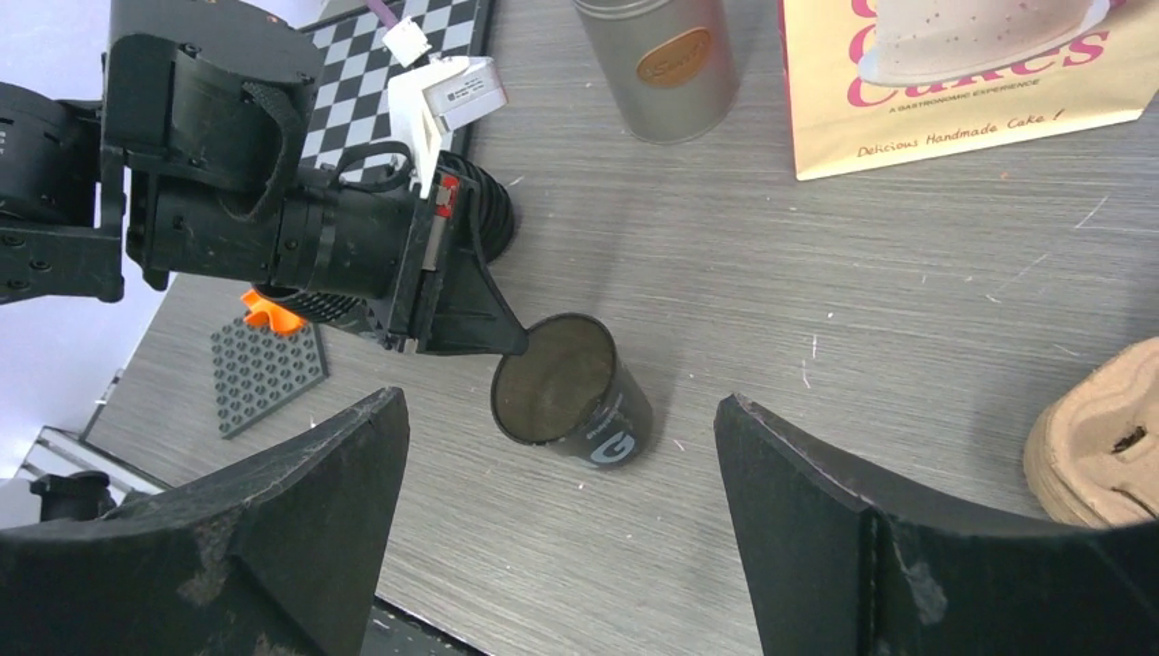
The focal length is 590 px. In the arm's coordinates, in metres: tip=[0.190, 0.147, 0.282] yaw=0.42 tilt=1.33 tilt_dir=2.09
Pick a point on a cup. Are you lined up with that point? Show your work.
Cup: pixel (569, 402)
Where the gripper would land, going straight down: (725, 529)
Offset right in the image ~ -0.091 m
Offset up in the image ~ 0.083 m
Image right, in the arm's axes = (cos(yaw), sin(yaw)) = (cos(0.42), sin(0.42)) = (0.913, 0.408)
Image up, in the arm's axes = (-sin(yaw), cos(yaw)) = (-0.408, 0.913)
Move = offset right * image right + offset up * image up = -0.091 * (0.913, 0.408) + 0.083 * (-0.408, 0.913) = (-0.117, 0.039) m
New position = tip + move = (0.190, 0.147) + (-0.117, 0.039) = (0.073, 0.186) m
Distance to move = sqrt((-0.117)**2 + 0.039**2) = 0.123 m
Lined up (within 0.02 m)? 0.123 >= 0.02, so no
